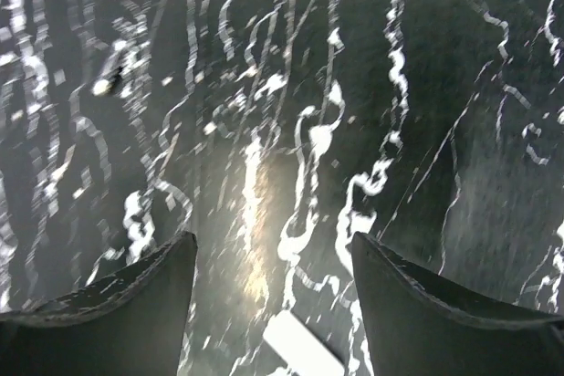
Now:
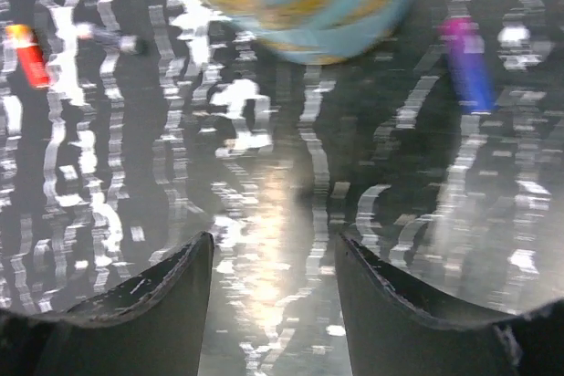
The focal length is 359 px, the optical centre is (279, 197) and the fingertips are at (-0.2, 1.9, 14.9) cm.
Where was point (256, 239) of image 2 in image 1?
[147, 61]
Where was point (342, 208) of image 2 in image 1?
[205, 21]
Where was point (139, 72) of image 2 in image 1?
out of view
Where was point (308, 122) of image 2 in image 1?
out of view
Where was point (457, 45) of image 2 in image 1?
out of view
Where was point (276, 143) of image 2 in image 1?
out of view
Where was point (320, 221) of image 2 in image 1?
[192, 36]
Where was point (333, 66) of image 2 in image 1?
out of view
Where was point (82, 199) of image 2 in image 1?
[16, 55]
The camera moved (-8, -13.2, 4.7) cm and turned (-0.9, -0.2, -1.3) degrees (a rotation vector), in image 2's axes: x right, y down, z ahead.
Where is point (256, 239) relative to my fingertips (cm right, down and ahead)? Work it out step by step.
In image 1: (147, 61)
Lens distortion: small
Corrected for the turn = (147, 61) rotated by (0.9, 0.2, 1.3) degrees = (151, 52)
Shift in y = 52 − 239 = -187 px
Pixels from centre = 52 − 197 = -145 px
Depth = (focal length × move down − pixels from centre × move ahead) ÷ shift = (359 × (-13.2) − (-145) × 4.7) ÷ (-187) = (-4738.8 − (-681.5)) ÷ (-187) = -4057.3 ÷ (-187) = 21.7 cm
Right of the camera = (x − centre x) × depth ÷ focal length = (256 − 279) × 21.7 ÷ 359 = -1.4 cm
Down from the camera = (y − centre y) × depth ÷ focal length = (239 − 197) × 21.7 ÷ 359 = 2.5 cm
Offset = (right, down, depth) − fingertips = (-1.4, 2.5, 21.7) − (-0.2, 1.9, 14.9) = (-1.2, 0.6, 6.8) cm
Is that point where the fingertips would close? no
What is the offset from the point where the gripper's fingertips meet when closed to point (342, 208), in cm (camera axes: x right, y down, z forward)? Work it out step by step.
In image 1: (205, 21)
Lens distortion: small
Corrected for the turn = (205, 21) rotated by (0.9, 0.2, 1.3) degrees = (210, 12)
Shift in y = 12 − 208 = -196 px
Pixels from centre = 12 − 197 = -185 px
Depth = (focal length × move down − pixels from centre × move ahead) ÷ shift = (359 × (-13.2) − (-185) × 4.7) ÷ (-196) = (-4738.8 − (-869.5)) ÷ (-196) = -3869.3 ÷ (-196) = 19.7 cm
Right of the camera = (x − centre x) × depth ÷ focal length = (342 − 279) × 19.7 ÷ 359 = 3.5 cm
Down from the camera = (y − centre y) × depth ÷ focal length = (208 − 197) × 19.7 ÷ 359 = 0.6 cm
Offset = (right, down, depth) − fingertips = (3.5, 0.6, 19.7) − (-0.2, 1.9, 14.9) = (3.7, -1.3, 4.8) cm
Is that point where the fingertips would close? no
